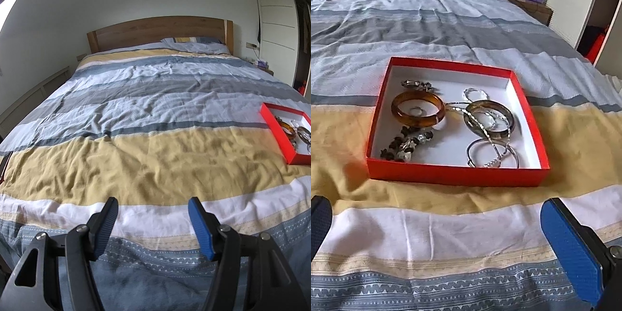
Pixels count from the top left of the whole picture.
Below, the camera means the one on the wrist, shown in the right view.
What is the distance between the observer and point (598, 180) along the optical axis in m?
0.305

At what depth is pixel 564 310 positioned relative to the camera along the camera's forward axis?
19.2 centimetres

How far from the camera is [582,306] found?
192 mm

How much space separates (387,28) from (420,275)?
520mm

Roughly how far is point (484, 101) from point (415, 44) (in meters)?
0.212

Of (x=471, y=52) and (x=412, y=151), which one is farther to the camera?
(x=471, y=52)

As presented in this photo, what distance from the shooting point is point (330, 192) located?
227 millimetres

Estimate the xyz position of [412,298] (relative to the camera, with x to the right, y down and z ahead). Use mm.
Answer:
(-38, 112, 164)

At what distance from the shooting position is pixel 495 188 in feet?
0.911

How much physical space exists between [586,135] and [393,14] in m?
0.566

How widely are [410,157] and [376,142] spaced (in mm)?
46

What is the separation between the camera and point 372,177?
24.8cm

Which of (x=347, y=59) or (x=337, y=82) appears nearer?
(x=337, y=82)

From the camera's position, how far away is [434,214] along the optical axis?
0.232m

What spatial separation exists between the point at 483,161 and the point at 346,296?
8.42 inches

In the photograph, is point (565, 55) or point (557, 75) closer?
point (557, 75)

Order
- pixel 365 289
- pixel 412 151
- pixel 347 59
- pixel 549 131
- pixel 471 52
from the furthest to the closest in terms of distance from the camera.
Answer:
1. pixel 471 52
2. pixel 347 59
3. pixel 549 131
4. pixel 412 151
5. pixel 365 289

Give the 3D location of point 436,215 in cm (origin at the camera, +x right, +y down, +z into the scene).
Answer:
(-2.7, 5.9, 23.1)

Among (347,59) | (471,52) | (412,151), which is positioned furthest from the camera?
(471,52)

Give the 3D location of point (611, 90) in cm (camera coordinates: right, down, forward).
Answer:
(37.4, -15.2, 53.1)

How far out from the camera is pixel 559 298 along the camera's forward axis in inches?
7.79

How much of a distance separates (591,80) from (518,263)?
0.470 metres

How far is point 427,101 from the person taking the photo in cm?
35.2
